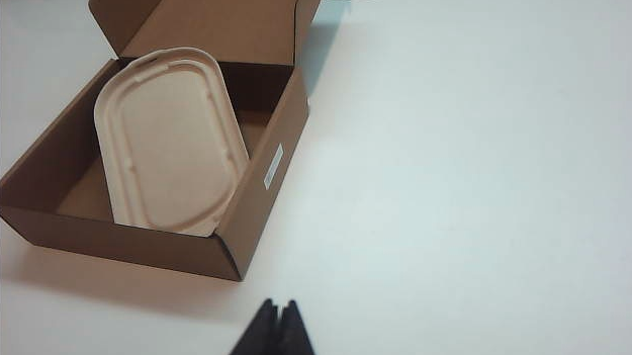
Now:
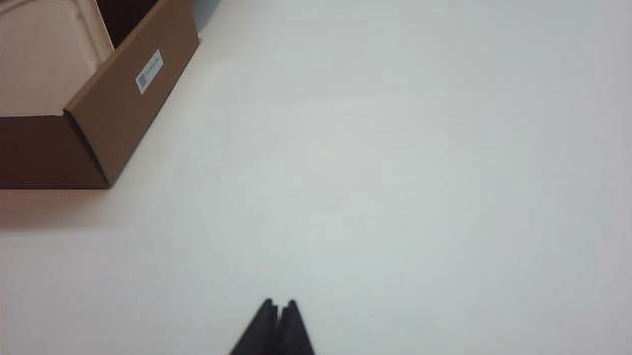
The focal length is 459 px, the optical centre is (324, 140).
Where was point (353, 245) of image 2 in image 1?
out of view
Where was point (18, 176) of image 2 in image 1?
[167, 262]
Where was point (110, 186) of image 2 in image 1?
[242, 280]
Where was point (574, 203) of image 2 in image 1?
out of view
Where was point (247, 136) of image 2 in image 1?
[357, 238]
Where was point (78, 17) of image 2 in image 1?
[208, 97]
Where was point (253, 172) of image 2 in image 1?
[364, 284]
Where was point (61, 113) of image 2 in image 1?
[209, 234]
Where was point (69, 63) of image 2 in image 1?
[203, 147]
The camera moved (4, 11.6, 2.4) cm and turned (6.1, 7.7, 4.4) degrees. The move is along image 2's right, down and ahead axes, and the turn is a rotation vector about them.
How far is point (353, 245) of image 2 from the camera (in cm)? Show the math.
In image 1: out of view, so can't triangulate
Depth ≈ 24.3 cm
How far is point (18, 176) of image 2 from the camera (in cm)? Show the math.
In image 1: (167, 262)
Lens distortion: small
With the camera's turn undone = (167, 262) rotated by (-6.1, -7.7, -4.4) degrees = (100, 341)
Parallax in y = 341 − 176 = 165 px
Pixels from centre = 341 − 140 = 201 px
Depth = (focal length × move down − pixels from centre × move ahead) / parallax = (459 × 11.6 − 201 × 2.4) / 165 = (5324.4 − 482.4) / 165 = 4842 / 165 = 29.3 cm
